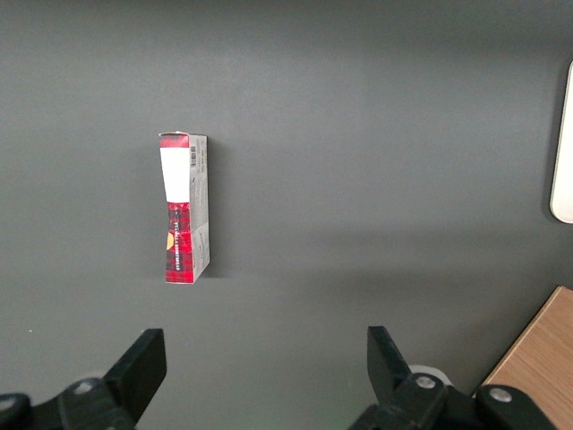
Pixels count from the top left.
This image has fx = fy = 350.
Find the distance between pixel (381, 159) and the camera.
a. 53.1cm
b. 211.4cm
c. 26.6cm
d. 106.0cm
a
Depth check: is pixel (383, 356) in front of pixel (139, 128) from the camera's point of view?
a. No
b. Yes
b
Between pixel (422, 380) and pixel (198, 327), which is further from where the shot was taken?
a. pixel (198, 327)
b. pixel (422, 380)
a
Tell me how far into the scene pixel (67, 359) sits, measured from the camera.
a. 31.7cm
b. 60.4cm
b
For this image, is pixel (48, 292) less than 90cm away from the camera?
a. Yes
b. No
a
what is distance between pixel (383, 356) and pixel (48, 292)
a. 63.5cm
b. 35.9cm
a
